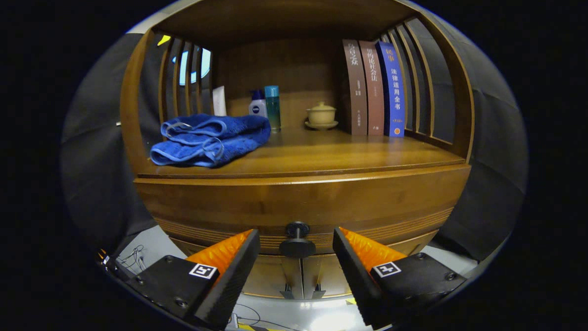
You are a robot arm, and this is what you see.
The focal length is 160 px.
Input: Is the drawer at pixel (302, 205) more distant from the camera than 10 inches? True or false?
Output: false
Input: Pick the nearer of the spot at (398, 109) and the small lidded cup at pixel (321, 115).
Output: the spot at (398, 109)
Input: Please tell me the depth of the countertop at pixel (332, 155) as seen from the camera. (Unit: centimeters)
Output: 19.9 centimeters
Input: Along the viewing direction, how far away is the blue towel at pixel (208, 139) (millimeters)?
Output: 205 millimeters
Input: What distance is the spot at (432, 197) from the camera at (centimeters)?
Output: 14.5 centimeters
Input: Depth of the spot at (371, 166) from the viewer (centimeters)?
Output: 15.5 centimeters
